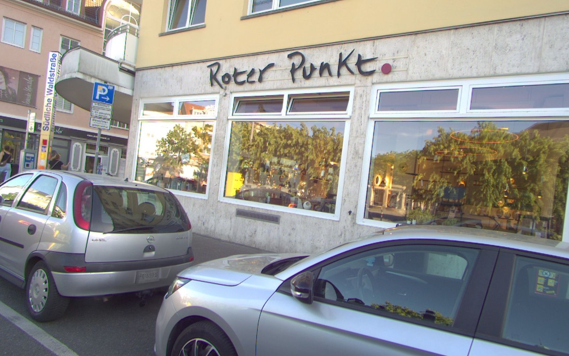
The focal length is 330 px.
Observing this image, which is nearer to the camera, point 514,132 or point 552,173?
point 514,132

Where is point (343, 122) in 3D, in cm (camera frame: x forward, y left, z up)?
(661, -116, 104)

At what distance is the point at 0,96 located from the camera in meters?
22.4

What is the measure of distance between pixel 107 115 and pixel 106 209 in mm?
4686

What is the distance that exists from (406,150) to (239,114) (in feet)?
19.8

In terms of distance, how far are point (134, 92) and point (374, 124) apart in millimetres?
7612

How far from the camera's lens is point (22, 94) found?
23.0 metres

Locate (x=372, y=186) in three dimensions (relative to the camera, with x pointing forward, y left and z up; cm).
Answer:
(676, -180, -16)

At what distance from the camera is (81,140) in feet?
81.8

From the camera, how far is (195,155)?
15686mm

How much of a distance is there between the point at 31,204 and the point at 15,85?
24.8m

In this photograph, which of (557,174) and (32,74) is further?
(32,74)

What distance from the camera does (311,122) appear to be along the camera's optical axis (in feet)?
23.2

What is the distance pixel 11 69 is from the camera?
22641 mm

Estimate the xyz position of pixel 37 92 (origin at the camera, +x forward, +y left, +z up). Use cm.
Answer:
(2345, 1657, 550)

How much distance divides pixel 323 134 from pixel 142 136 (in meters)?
6.16

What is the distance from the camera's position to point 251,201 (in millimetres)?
8084

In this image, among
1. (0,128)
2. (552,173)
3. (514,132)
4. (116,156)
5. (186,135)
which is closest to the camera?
(514,132)

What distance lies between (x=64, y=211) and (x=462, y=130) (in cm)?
655

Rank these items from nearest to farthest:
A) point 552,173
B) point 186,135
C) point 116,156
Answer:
point 552,173
point 186,135
point 116,156

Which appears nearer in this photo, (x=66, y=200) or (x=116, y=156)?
(x=66, y=200)

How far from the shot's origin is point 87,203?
11.3 feet

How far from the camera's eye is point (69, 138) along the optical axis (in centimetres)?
2458
